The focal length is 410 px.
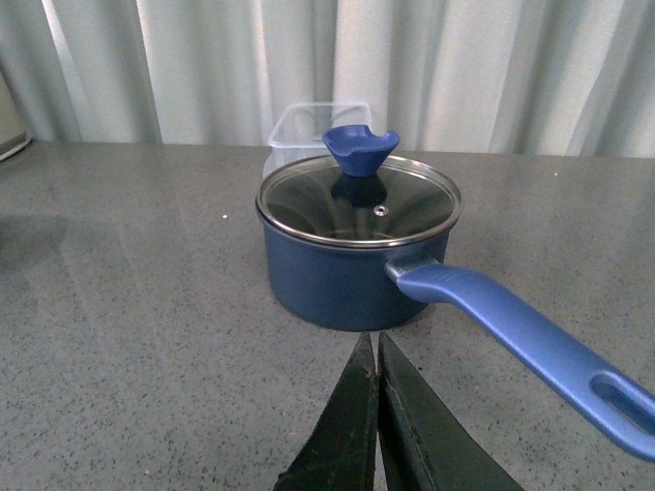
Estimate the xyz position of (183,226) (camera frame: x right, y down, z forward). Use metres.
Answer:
(-0.171, -0.022, 0.489)

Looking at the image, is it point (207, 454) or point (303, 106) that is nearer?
point (207, 454)

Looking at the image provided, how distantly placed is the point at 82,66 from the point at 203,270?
0.499 meters

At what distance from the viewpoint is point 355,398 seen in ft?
0.247

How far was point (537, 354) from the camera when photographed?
0.189 metres

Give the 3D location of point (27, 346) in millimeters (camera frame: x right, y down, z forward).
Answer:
(-238, 80, 323)

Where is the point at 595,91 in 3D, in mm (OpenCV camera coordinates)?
(422, -243, 644)

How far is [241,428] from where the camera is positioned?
26.2cm

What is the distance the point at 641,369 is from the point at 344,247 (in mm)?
242

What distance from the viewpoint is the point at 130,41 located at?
684 mm

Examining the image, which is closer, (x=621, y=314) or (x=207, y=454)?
(x=207, y=454)

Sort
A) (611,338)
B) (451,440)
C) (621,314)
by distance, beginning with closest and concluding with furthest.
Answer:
1. (451,440)
2. (611,338)
3. (621,314)

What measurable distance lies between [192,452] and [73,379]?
0.116 m

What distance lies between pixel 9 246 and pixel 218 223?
22.7cm

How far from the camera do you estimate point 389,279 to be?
0.301 metres

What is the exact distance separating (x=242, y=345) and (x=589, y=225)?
429 mm

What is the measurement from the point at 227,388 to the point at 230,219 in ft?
0.844

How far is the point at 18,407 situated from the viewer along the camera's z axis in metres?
0.276

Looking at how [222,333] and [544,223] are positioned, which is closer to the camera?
[222,333]

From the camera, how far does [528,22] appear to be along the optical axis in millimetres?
601

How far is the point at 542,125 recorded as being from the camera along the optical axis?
2.284ft

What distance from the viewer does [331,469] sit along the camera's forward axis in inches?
2.35

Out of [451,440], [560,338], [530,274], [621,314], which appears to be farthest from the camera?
[530,274]
